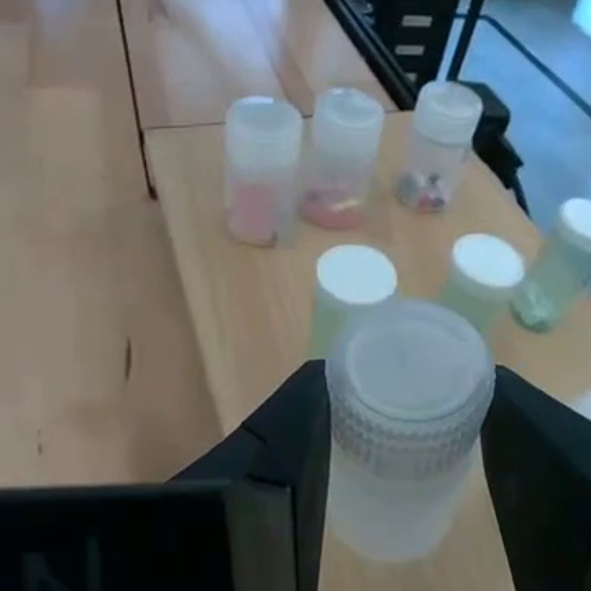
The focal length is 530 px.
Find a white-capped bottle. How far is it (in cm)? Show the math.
Position in the image: (447, 115)
Edges: (421, 208), (456, 82)
Apparent span = sqrt((456 - 421)^2 + (208 - 82)^2) = 131 px
Actual span ≈ 6.8 cm
Distance = focal length * actual span / apparent span = 530 * 6.8 / 131 = 27.5 cm
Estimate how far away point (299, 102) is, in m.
0.442
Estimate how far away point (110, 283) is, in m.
0.287
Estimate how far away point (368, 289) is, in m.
0.172
